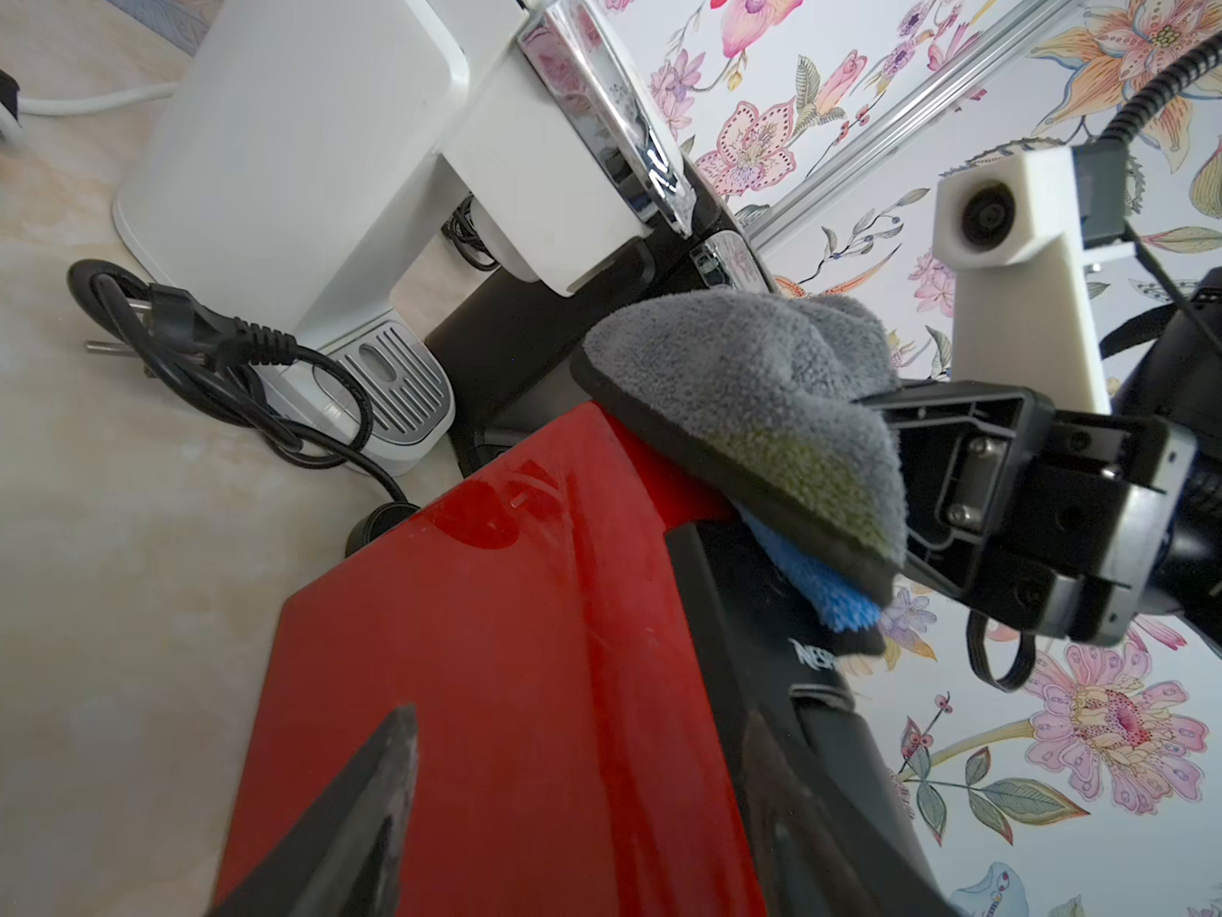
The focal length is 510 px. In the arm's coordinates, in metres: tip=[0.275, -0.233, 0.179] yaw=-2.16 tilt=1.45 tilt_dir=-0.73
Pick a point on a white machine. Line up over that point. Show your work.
White machine: pixel (344, 116)
Going straight down, the gripper lands at: (186, 913)
Gap right in the picture: about -0.119 m (measured parallel to the ground, though from here the point appears right of the landing spot)
Gap up in the picture: about 0.203 m
Picture right, in the arm's axes = (cos(yaw), sin(yaw)) = (cos(-2.16), sin(-2.16)) = (-0.556, -0.831)
Picture up, in the arm's axes = (-sin(yaw), cos(yaw)) = (0.831, -0.556)
Move = gap right * picture right + gap up * picture up = -0.119 * (-0.556, -0.831) + 0.203 * (0.831, -0.556) = (0.235, -0.014) m
Target = tip + move = (0.275, -0.233) + (0.235, -0.014) = (0.510, -0.247) m
Length of the move = sqrt(0.235^2 + (-0.014)^2) = 0.235 m
Lined up before moving (within 0.02 m)? 0.235 >= 0.02, so no
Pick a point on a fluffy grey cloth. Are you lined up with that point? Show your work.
Fluffy grey cloth: pixel (731, 377)
Going straight down, the gripper lands at: (186, 913)
Gap right in the picture: about 0.003 m
Gap up in the picture: about 0.072 m
Picture right, in the arm's axes = (cos(yaw), sin(yaw)) = (cos(-2.16), sin(-2.16)) = (-0.556, -0.831)
Picture up, in the arm's axes = (-sin(yaw), cos(yaw)) = (0.831, -0.556)
Move = gap right * picture right + gap up * picture up = 0.003 * (-0.556, -0.831) + 0.072 * (0.831, -0.556) = (0.058, -0.043) m
Target = tip + move = (0.275, -0.233) + (0.058, -0.043) = (0.333, -0.276) m
Length of the move = sqrt(0.058^2 + (-0.043)^2) = 0.072 m
Lined up (within 0.02 m)? 0.072 >= 0.02, so no
